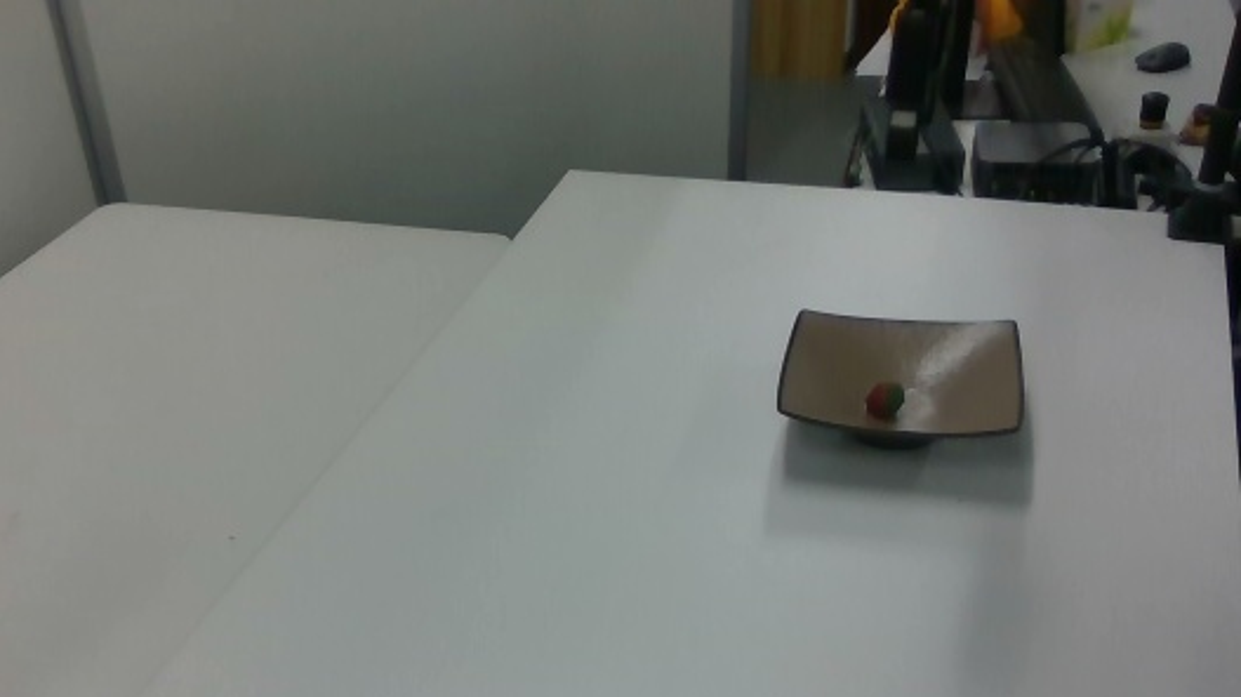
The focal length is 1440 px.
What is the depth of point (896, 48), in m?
0.972
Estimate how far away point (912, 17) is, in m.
0.962
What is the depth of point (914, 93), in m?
0.981
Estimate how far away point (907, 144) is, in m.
1.016
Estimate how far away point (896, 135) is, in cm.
101.5
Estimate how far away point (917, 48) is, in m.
0.971
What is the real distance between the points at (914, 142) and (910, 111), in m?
0.025
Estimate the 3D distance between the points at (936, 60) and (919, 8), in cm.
3.7
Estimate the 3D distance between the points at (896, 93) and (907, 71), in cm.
3.1
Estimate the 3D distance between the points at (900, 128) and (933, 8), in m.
0.080
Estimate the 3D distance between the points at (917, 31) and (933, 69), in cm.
4.2
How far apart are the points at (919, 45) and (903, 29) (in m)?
0.016
